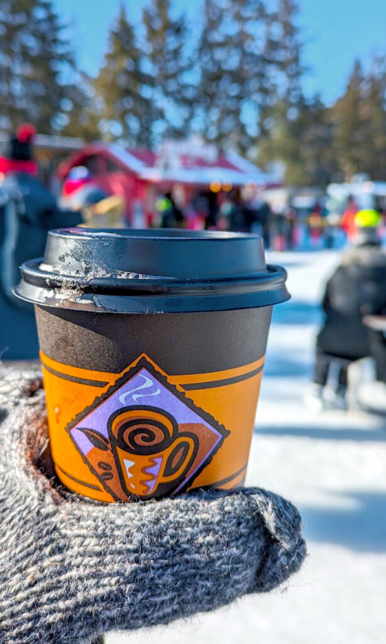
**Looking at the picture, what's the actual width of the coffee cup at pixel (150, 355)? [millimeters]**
around 92mm

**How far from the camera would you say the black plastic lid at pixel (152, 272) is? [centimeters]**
around 20.9cm

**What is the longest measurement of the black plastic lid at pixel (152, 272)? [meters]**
around 0.087m

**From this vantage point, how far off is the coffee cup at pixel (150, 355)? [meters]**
around 0.213m

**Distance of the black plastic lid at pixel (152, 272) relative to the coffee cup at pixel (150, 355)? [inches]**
around 1.1in

